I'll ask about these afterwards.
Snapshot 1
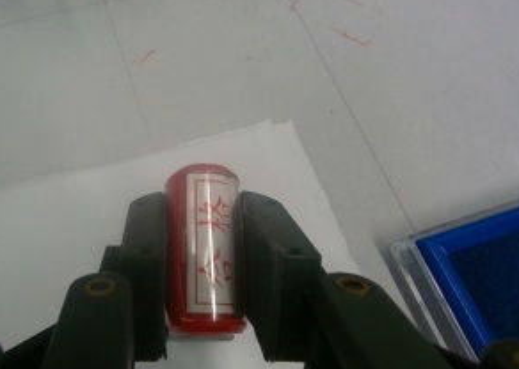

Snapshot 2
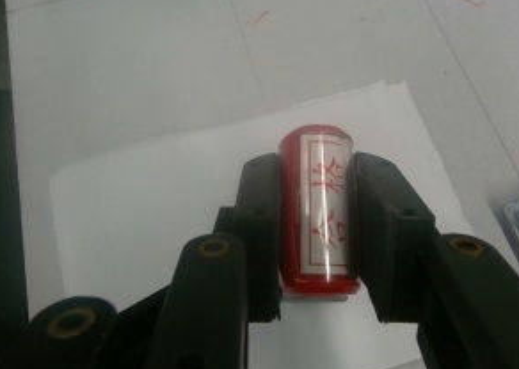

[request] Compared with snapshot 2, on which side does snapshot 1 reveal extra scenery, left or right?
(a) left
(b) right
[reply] b
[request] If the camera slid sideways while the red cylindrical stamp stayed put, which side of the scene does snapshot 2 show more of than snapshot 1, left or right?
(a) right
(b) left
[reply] b
